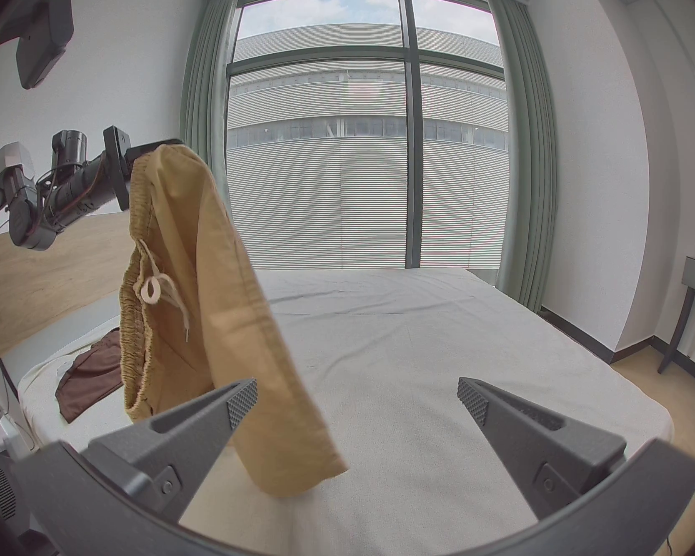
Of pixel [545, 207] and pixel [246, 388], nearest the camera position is pixel [246, 388].
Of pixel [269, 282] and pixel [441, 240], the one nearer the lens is pixel [269, 282].
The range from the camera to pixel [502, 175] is 126.2 cm.
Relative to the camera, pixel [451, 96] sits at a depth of 115.2 cm.
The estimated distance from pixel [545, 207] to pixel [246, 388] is 192.8 cm.
